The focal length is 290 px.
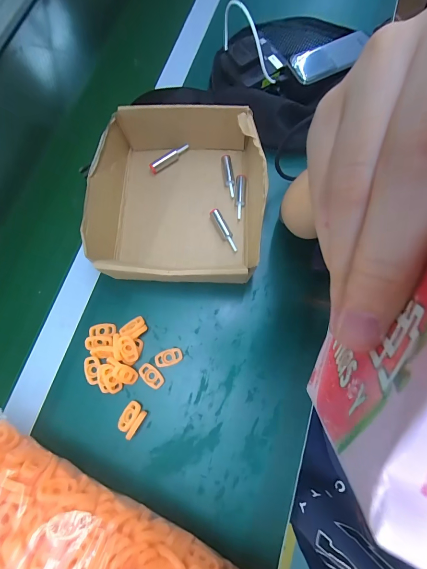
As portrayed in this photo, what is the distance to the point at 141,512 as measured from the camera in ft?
0.875

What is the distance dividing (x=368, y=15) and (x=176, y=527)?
46.68 inches

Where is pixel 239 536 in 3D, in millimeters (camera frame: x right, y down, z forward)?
(26, 253, 288)

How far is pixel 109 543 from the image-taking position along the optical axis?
0.235 metres

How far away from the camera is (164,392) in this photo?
335 mm

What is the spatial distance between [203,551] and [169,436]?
10.3 cm

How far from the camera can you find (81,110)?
148.5 cm

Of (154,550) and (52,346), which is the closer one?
(154,550)

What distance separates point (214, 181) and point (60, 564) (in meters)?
0.423

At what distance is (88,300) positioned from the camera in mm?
365

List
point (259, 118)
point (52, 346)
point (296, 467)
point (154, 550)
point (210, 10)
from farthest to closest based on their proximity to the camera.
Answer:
point (210, 10), point (259, 118), point (52, 346), point (296, 467), point (154, 550)

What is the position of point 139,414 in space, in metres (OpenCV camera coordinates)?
(-0.083, 0.147, 0.322)

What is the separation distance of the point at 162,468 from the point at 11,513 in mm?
136

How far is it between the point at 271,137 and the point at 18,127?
1.428 metres

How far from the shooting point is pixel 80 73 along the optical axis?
127.4 cm

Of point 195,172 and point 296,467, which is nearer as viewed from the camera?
point 296,467

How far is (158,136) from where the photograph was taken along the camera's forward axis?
15.54 inches

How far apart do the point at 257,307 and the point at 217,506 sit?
0.220 m

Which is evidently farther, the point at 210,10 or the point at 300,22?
the point at 210,10

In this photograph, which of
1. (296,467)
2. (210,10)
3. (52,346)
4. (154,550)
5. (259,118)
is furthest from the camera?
(210,10)

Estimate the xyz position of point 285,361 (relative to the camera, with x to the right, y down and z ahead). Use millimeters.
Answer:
(86, 92, 343)

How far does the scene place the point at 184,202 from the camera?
0.407 m

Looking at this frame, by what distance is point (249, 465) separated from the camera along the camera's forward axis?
31.1 cm
